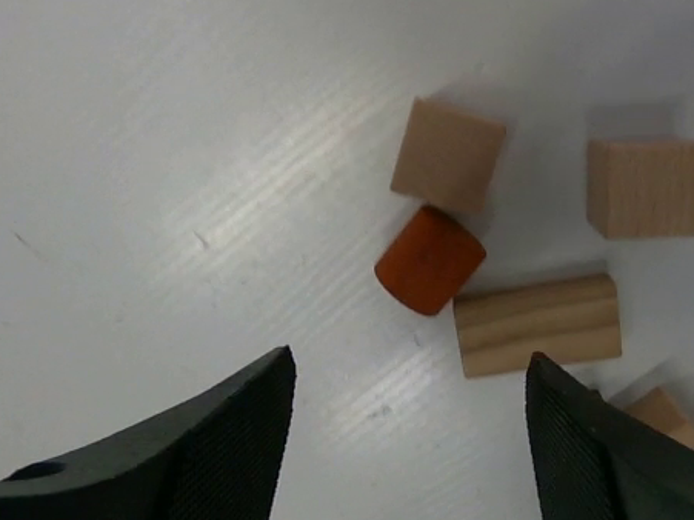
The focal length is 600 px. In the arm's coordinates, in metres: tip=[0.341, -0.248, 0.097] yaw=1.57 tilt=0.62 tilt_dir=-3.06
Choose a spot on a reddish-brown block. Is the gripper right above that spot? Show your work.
Reddish-brown block: pixel (427, 265)
Spot straight below the gripper: (425, 294)
Gap right in the image: about 0.001 m
Gap up in the image: about 0.010 m
Image right, in the arm's axes = (cos(yaw), sin(yaw)) = (cos(1.57), sin(1.57)) = (0.001, 1.000)
Image up, in the arm's axes = (-sin(yaw), cos(yaw)) = (-1.000, 0.001)
Move = gap right * image right + gap up * image up = 0.001 * (0.001, 1.000) + 0.010 * (-1.000, 0.001) = (-0.010, 0.001) m
Goal = tip + move = (0.341, -0.248) + (-0.010, 0.001) = (0.331, -0.247) m
Distance to move = sqrt((-0.010)^2 + 0.001^2) = 0.010 m
Lined up (within 0.02 m)? 0.010 < 0.02, so yes
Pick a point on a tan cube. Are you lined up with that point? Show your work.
Tan cube: pixel (451, 146)
Spot straight below the gripper: (425, 294)
Gap right in the image: about 0.008 m
Gap up in the image: about 0.049 m
Image right, in the arm's axes = (cos(yaw), sin(yaw)) = (cos(1.57), sin(1.57)) = (0.001, 1.000)
Image up, in the arm's axes = (-sin(yaw), cos(yaw)) = (-1.000, 0.001)
Move = gap right * image right + gap up * image up = 0.008 * (0.001, 1.000) + 0.049 * (-1.000, 0.001) = (-0.049, 0.008) m
Goal = tip + move = (0.341, -0.248) + (-0.049, 0.008) = (0.292, -0.240) m
Distance to move = sqrt((-0.049)^2 + 0.008^2) = 0.050 m
Lined up (within 0.02 m)? 0.050 >= 0.02, so no
